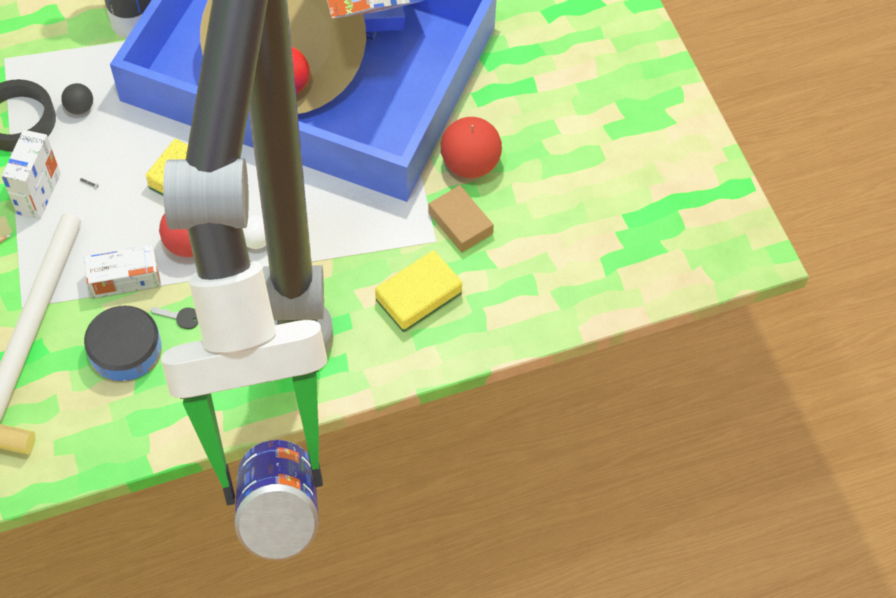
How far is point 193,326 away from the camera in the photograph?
5.818ft

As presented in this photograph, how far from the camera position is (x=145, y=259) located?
1.78m

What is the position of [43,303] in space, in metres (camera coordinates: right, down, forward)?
(-0.473, 0.005, 1.765)

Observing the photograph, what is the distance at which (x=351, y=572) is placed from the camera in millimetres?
2339

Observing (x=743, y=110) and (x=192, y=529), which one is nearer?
(x=192, y=529)

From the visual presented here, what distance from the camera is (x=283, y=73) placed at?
54.51 inches

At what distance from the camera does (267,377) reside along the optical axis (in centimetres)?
132.0

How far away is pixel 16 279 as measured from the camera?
71.05 inches

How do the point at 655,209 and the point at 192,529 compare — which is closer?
the point at 655,209

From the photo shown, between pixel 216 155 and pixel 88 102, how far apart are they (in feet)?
2.29

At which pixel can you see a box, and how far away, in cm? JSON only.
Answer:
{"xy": [460, 218], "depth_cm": 183.1}

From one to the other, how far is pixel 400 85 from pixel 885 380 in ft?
3.48

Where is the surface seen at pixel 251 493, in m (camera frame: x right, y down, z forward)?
(-0.172, 0.170, 1.323)

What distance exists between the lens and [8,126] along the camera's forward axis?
1916 millimetres

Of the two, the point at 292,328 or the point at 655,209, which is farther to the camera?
the point at 655,209

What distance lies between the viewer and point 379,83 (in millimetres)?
1955

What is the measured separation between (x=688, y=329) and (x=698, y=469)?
25.7 cm

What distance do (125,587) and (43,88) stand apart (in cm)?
81.8
